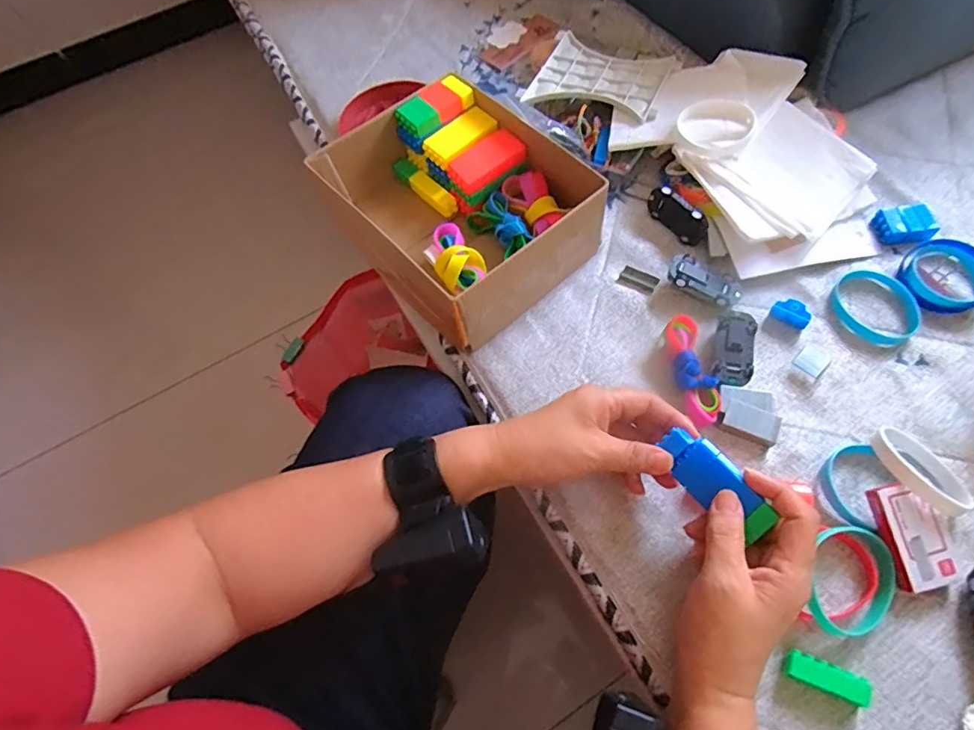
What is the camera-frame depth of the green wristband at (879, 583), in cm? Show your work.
Opposite edges: (848, 525), (848, 638)
Physical size parallel to the image plane ≈ 7.6 cm
Size in the image = 638 − 525 = 113 px
Focal length ≈ 540 px
Depth = focal length × physical size / size in the image = 540 × 7.6 / 113 = 36.3 cm
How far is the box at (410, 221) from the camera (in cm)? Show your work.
Opposite edges: (389, 109), (545, 297)
Physical size parallel to the image plane ≈ 22.3 cm
Size in the image = √((545 − 389)² + (297 − 109)²) = 244 px
Depth = focal length × physical size / size in the image = 540 × 22.3 / 244 = 49.4 cm
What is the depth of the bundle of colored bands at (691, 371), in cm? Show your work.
Opposite edges: (673, 317), (713, 424)
Physical size parallel to the image plane ≈ 9.2 cm
Size in the image = √((713 − 673)² + (424 − 317)²) = 114 px
Depth = focal length × physical size / size in the image = 540 × 9.2 / 114 = 43.6 cm
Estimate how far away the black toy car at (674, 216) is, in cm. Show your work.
Opposite edges: (650, 192), (706, 239)
Physical size parallel to the image plane ≈ 6.9 cm
Size in the image = √((706 − 650)² + (239 − 192)²) = 73 px
Depth = focal length × physical size / size in the image = 540 × 6.9 / 73 = 51.0 cm
